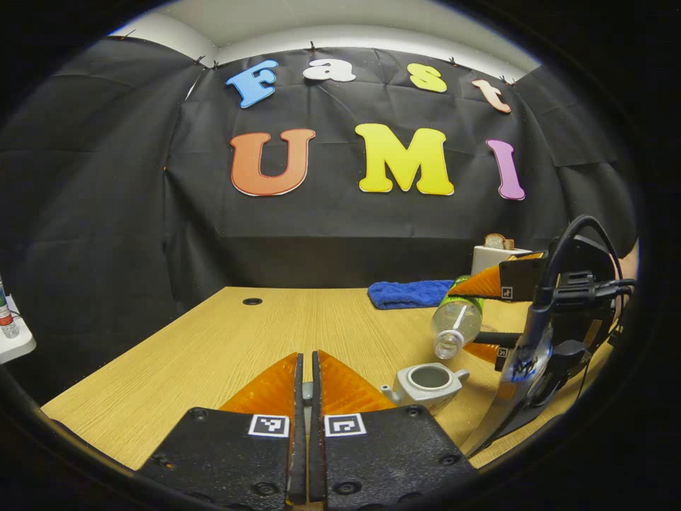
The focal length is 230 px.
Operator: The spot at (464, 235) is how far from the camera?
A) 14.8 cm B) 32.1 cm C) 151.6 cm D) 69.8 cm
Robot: D) 69.8 cm
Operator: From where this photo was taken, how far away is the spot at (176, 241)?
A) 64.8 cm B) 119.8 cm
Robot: A) 64.8 cm
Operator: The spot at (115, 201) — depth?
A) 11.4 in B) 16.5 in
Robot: B) 16.5 in
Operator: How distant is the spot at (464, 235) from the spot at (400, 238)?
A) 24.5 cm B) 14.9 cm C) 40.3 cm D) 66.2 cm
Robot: A) 24.5 cm
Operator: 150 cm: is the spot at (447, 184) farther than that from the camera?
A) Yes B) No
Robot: B) No
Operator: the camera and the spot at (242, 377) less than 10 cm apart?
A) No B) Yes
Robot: A) No
